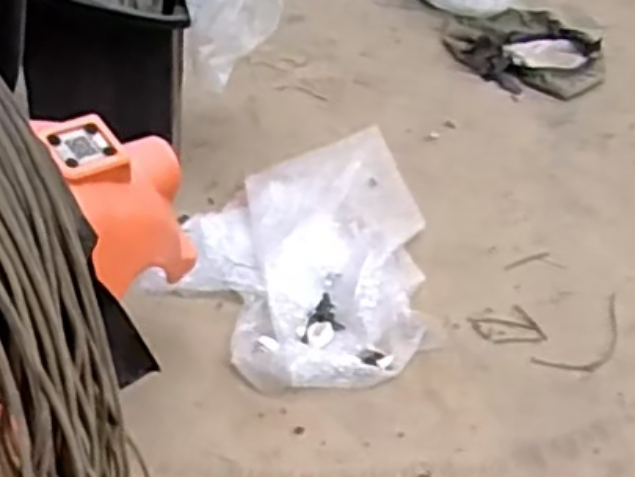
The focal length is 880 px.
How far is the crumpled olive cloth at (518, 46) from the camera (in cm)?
168.7
